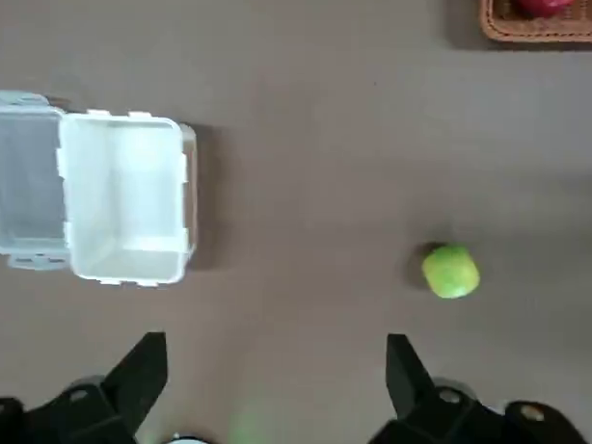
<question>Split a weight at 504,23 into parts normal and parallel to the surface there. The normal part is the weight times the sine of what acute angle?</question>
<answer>approx. 42 degrees</answer>
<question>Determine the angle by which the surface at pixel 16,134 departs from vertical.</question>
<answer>approx. 88 degrees</answer>
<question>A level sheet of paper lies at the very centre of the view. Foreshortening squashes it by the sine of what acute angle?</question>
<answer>approx. 75 degrees</answer>
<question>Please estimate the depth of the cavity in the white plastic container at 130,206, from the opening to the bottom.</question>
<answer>approx. 0.101 m</answer>
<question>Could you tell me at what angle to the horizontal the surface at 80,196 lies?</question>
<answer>approx. 85 degrees</answer>
